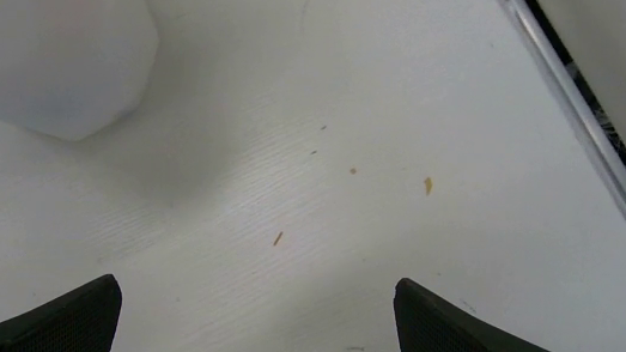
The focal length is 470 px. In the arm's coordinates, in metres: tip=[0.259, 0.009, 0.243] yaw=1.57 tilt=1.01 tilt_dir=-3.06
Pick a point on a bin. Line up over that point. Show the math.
Bin: at (24, 38)
Where the gripper would land: (304, 290)
Offset right in the picture ≈ -0.140 m
Offset up in the picture ≈ 0.134 m
Picture right, in the arm's axes = (cos(yaw), sin(yaw)) = (cos(1.57), sin(1.57)) = (0.001, 1.000)
Picture up, in the arm's axes = (-sin(yaw), cos(yaw)) = (-1.000, 0.001)
Move = offset right × picture right + offset up × picture up = -0.140 × (0.001, 1.000) + 0.134 × (-1.000, 0.001) = (-0.134, -0.140) m
New position = tip + move = (0.259, 0.009) + (-0.134, -0.140) = (0.125, -0.131) m
Length of the move = √((-0.134)² + (-0.140)²) = 0.194 m
Lined up to begin with (within 0.02 m)? 0.194 ≥ 0.02, so no
